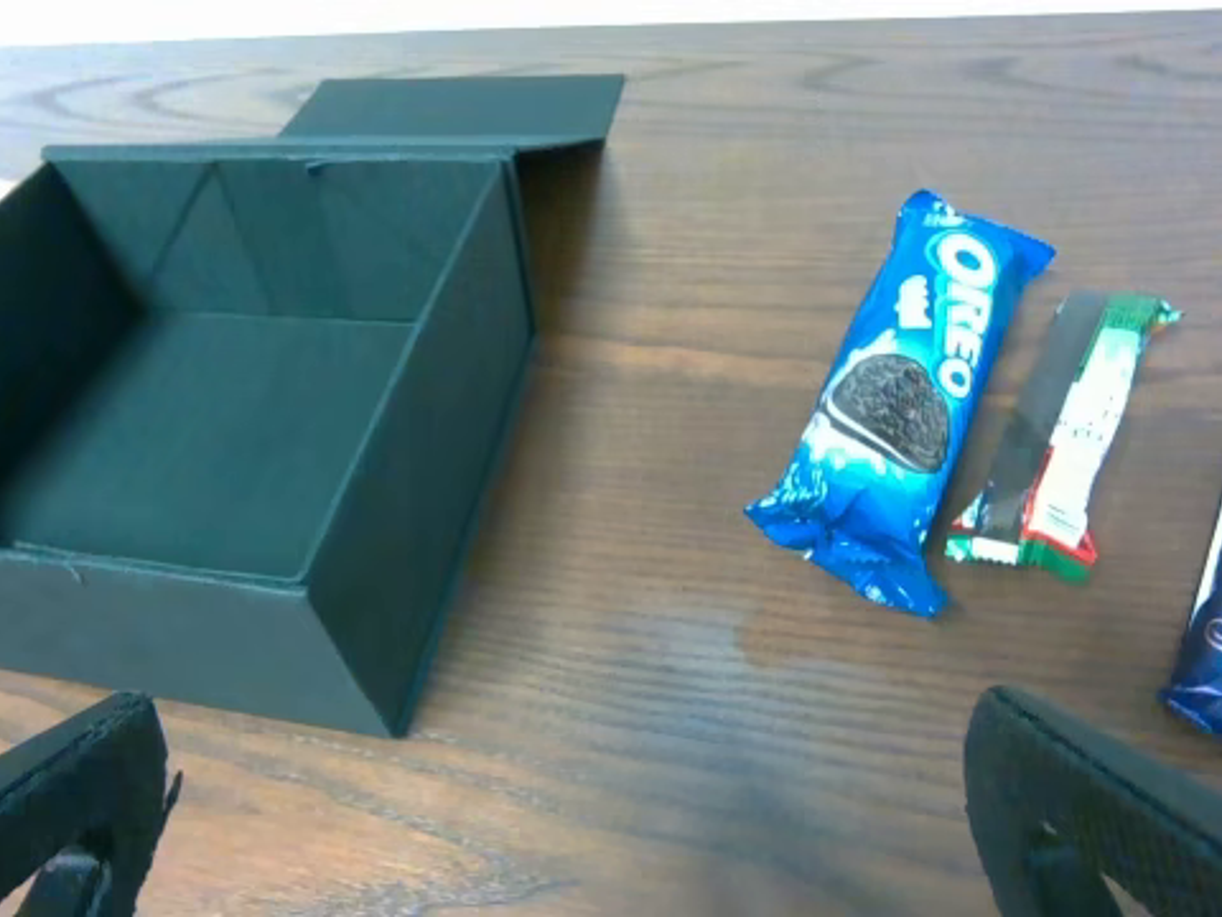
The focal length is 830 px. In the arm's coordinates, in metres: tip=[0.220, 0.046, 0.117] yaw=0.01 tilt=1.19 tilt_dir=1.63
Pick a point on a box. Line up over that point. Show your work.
Box: at (115, 475)
Going straight down, the gripper lands: below the picture
Error right in the picture: about -0.185 m
Error up in the picture: about 0.171 m
Picture right, in the arm's axes = (cos(yaw), sin(yaw)) = (cos(0.01), sin(0.01)) = (1.000, 0.010)
Picture up, in the arm's axes = (-sin(yaw), cos(yaw)) = (-0.010, 1.000)
Move = error right * picture right + error up * picture up = -0.185 * (1.000, 0.010) + 0.171 * (-0.010, 1.000) = (-0.187, 0.169) m
Goal = tip + move = (0.220, 0.046) + (-0.187, 0.169) = (0.033, 0.215) m
Distance to move = sqrt((-0.187)^2 + 0.169^2) = 0.252 m
Lined up before moving (within 0.02 m)? 0.252 >= 0.02, so no
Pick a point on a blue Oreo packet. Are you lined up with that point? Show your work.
Blue Oreo packet: at (851, 505)
Going straight down, the gripper lands: below the picture
Error right in the picture: about 0.071 m
Error up in the picture: about 0.105 m
Picture right, in the arm's axes = (cos(yaw), sin(yaw)) = (cos(0.01), sin(0.01)) = (1.000, 0.010)
Picture up, in the arm's axes = (-sin(yaw), cos(yaw)) = (-0.010, 1.000)
Move = error right * picture right + error up * picture up = 0.071 * (1.000, 0.010) + 0.105 * (-0.010, 1.000) = (0.070, 0.106) m
Goal = tip + move = (0.220, 0.046) + (0.070, 0.106) = (0.290, 0.152) m
Distance to move = sqrt(0.070^2 + 0.106^2) = 0.127 m
Lined up (within 0.02 m)? 0.127 >= 0.02, so no
